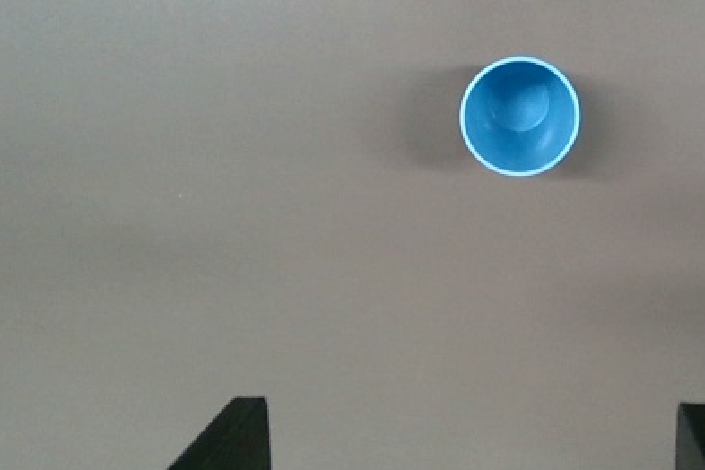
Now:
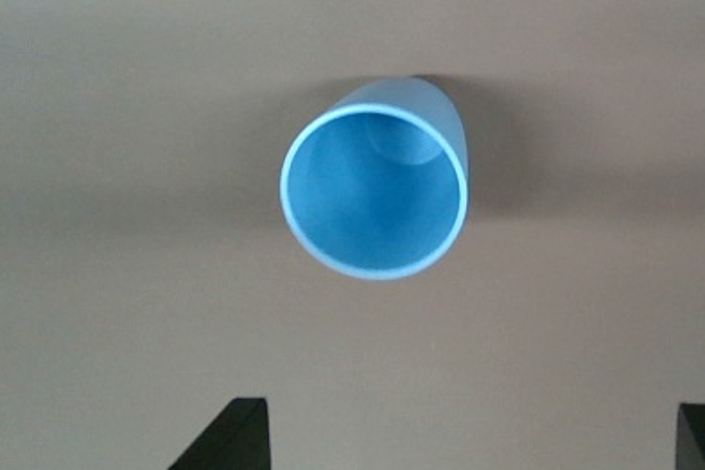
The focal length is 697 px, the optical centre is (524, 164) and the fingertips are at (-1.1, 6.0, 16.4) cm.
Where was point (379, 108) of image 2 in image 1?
[533, 60]
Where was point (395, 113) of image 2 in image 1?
[543, 65]
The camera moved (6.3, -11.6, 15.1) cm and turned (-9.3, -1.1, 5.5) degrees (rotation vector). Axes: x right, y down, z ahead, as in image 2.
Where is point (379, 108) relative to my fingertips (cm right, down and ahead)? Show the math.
In image 1: (533, 60)
Lens distortion: small
With the camera's turn undone = (533, 60) rotated by (9.3, 1.1, -5.5) degrees = (531, -61)
Disparity in y = -61 - 108 = -169 px
Pixels from centre = -61 - 164 = -225 px
Depth = (focal length * move down - pixels from centre * move ahead) / disparity = (697 * (-11.6) - (-225) * 15.1) / (-169) = (-8085.2 - (-3397.5)) / (-169) = -4687.7 / (-169) = 27.7 cm
Right of the camera = (x - centre x) * depth / focal length = (379 - 524) * 27.7 / 697 = -5.8 cm
Down from the camera = (y - centre y) * depth / focal length = (108 - 164) * 27.7 / 697 = -2.2 cm
Offset = (right, down, depth) - fingertips = (-5.8, -2.2, 27.7) - (-1.1, 6.0, 16.4) = (-4.7, -8.2, 11.3) cm
Between the fingers? no
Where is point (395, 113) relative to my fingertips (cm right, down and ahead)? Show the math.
In image 1: (543, 65)
Lens distortion: small
With the camera's turn undone = (543, 65) rotated by (9.3, 1.1, -5.5) degrees = (542, -56)
Disparity in y = -56 - 113 = -169 px
Pixels from centre = -56 - 164 = -220 px
Depth = (focal length * move down - pixels from centre * move ahead) / disparity = (697 * (-11.6) - (-220) * 15.1) / (-169) = (-8085.2 - (-3322)) / (-169) = -4763.2 / (-169) = 28.2 cm
Right of the camera = (x - centre x) * depth / focal length = (395 - 524) * 28.2 / 697 = -5.2 cm
Down from the camera = (y - centre y) * depth / focal length = (113 - 164) * 28.2 / 697 = -2.1 cm
Offset = (right, down, depth) - fingertips = (-5.2, -2.1, 28.2) - (-1.1, 6.0, 16.4) = (-4.1, -8.1, 11.8) cm
Between the fingers? no
